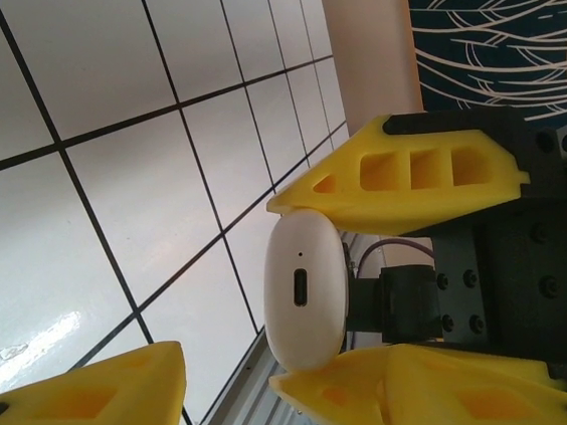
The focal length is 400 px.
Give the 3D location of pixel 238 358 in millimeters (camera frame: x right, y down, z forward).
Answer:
(-36, 116, 314)

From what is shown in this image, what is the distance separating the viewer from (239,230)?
0.331 m

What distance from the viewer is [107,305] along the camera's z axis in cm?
21.0

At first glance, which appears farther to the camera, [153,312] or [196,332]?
[196,332]

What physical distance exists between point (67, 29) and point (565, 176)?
22.7 centimetres

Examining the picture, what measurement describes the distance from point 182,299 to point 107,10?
0.181 metres

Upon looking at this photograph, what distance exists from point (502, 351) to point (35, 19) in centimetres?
24.1

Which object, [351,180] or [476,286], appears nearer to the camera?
[351,180]

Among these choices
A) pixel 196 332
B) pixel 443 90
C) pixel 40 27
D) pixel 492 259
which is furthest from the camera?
pixel 443 90

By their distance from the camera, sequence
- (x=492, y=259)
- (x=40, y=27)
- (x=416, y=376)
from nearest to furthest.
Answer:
(x=416, y=376) → (x=492, y=259) → (x=40, y=27)

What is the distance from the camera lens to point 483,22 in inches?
22.51

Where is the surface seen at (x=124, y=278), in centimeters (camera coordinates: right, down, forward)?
(-9.0, 3.7, 22.2)

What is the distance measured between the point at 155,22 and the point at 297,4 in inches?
11.10

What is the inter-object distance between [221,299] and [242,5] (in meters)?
0.267

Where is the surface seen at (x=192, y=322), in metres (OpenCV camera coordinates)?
(-0.062, 0.075, 0.270)

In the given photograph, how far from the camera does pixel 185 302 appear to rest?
0.265 meters

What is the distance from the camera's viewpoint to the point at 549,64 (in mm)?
564

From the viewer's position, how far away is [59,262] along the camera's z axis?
189 millimetres

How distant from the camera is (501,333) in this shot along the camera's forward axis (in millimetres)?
134

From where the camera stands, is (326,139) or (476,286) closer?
(476,286)

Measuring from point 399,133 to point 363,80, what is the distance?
59.9 centimetres

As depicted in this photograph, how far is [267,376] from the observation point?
0.349 meters

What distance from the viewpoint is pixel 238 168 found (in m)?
0.339
